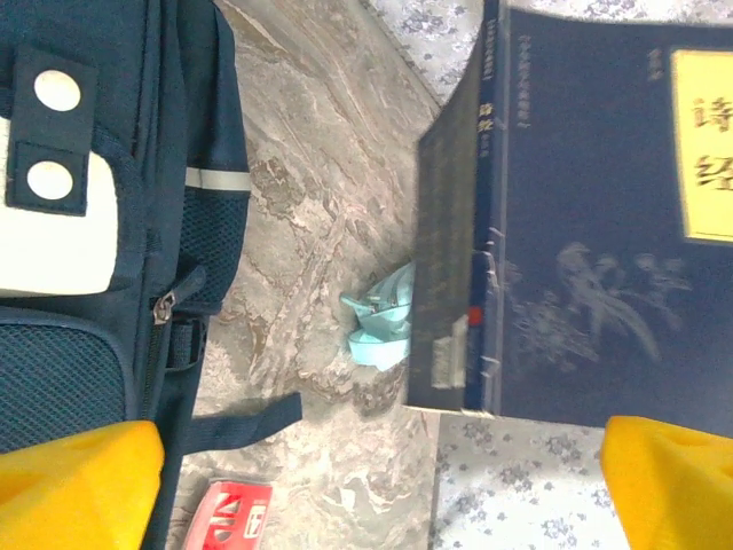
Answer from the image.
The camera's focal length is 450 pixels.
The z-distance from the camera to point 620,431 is 9 cm.
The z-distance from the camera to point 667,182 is 16 cm.
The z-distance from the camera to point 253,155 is 35 cm.
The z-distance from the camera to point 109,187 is 18 cm.
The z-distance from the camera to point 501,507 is 66 cm.
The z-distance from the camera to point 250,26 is 34 cm.
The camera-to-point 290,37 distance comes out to 38 cm.
